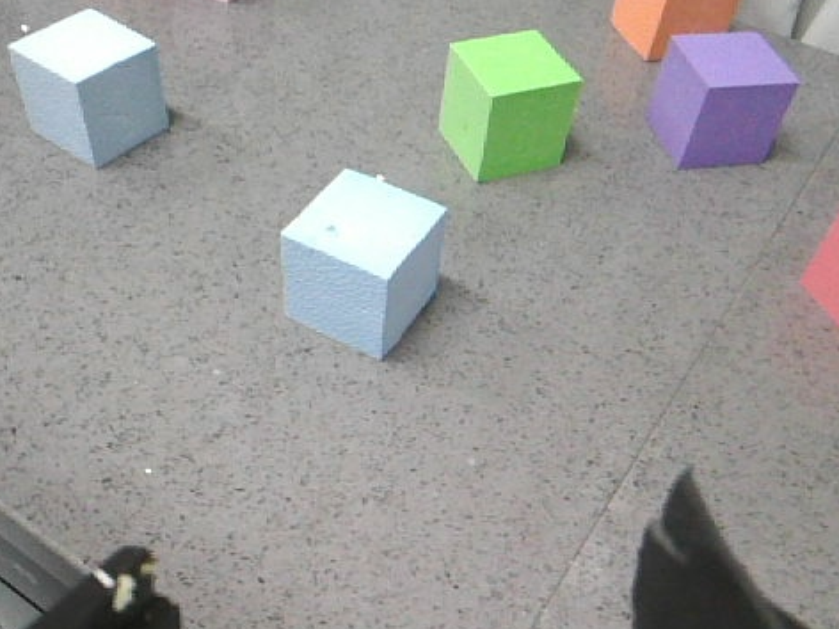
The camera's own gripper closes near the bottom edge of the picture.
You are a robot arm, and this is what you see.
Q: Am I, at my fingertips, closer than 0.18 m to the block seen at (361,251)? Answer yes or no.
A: no
